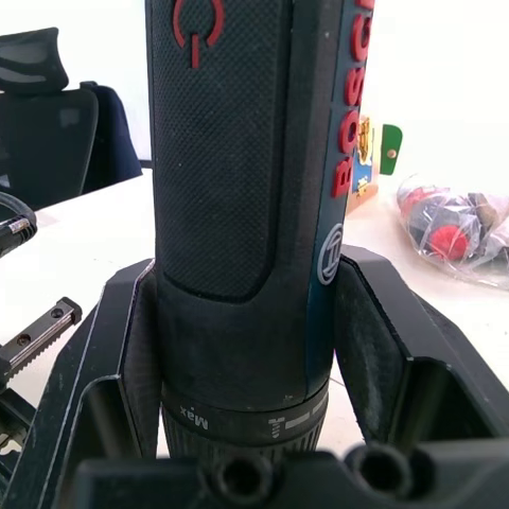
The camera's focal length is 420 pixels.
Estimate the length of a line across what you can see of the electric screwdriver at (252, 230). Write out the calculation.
True size: about 3.3 cm
Opposite edges: (156, 230), (341, 230)
Apparent size = 341 - 156 = 185 px
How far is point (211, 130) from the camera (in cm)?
6.5
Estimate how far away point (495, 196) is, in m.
0.411
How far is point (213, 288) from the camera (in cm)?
7.4
